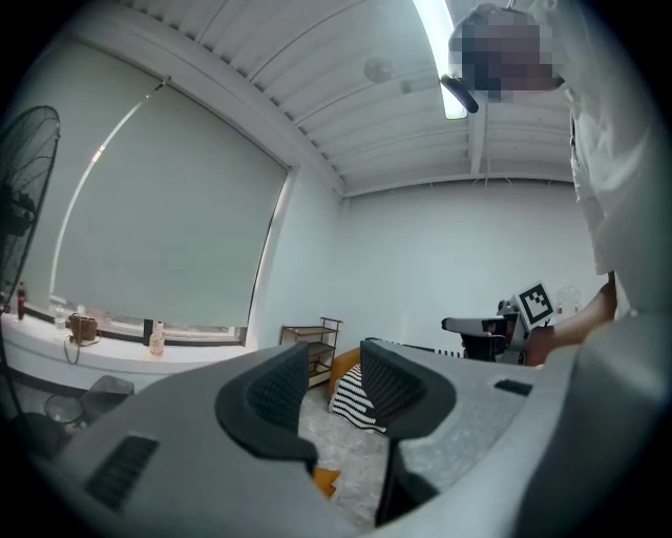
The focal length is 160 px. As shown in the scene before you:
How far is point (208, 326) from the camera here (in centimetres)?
114.0

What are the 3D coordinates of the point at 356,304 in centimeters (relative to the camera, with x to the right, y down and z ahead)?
(31.6, 51.5, 209.1)

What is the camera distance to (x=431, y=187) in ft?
6.38

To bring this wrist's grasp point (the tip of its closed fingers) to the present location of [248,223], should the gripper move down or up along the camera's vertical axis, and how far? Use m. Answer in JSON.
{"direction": "up", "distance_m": 0.492}

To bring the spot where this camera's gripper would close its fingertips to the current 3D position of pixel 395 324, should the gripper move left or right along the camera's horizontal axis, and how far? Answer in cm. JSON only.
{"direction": "right", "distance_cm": 73.4}

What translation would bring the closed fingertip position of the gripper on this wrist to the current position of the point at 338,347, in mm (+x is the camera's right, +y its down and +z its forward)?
(69, 1065, 1929)

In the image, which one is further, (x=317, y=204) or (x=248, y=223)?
(x=317, y=204)

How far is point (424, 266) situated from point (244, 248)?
2.02 m

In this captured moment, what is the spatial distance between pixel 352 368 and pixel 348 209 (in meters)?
2.31

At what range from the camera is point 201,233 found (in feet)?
3.63

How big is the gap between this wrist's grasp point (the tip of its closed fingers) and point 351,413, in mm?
1555

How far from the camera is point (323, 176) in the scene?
6.932 feet

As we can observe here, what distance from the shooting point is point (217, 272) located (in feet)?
4.06

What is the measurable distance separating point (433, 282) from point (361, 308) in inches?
37.22

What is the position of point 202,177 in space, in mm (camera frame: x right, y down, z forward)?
(-1157, -789, 1056)

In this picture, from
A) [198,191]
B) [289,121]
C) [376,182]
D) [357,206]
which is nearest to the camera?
[198,191]

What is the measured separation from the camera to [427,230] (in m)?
1.84

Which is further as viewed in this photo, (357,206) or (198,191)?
(357,206)

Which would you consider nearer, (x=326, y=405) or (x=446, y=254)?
(x=326, y=405)

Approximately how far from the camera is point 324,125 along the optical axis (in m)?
1.53

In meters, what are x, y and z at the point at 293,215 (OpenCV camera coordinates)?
(-0.449, -0.570, 1.727)

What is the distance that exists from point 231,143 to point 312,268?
1.71 meters

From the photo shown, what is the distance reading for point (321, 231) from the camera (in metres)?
2.17

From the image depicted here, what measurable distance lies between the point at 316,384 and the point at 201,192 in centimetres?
224.9

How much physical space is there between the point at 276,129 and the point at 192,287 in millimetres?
1808

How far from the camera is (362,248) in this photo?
2.28 meters

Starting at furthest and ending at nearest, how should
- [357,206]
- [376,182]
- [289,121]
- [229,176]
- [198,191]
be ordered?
[357,206], [376,182], [289,121], [229,176], [198,191]
